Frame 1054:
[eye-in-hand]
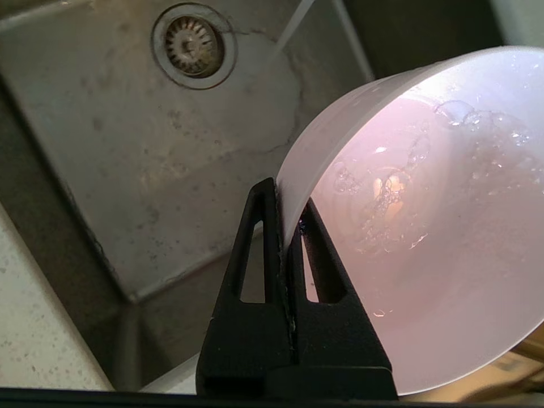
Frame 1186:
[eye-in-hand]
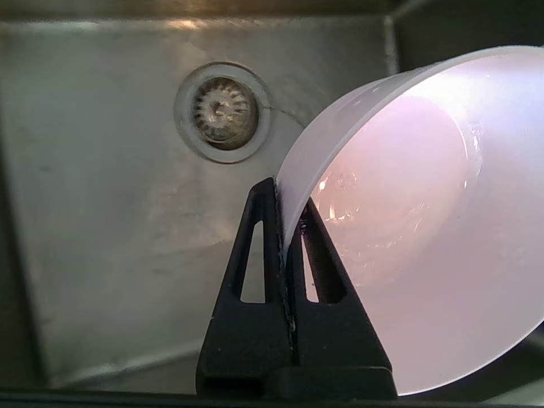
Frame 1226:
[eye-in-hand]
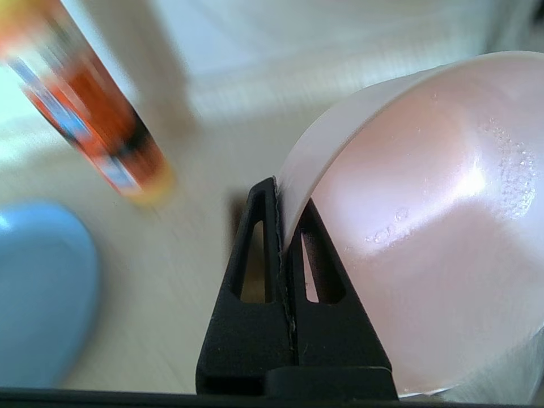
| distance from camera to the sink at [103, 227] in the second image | 37.9 centimetres |
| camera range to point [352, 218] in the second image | 17.3 centimetres |
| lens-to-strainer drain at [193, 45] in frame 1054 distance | 49.9 centimetres |
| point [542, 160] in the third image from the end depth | 15.7 centimetres |
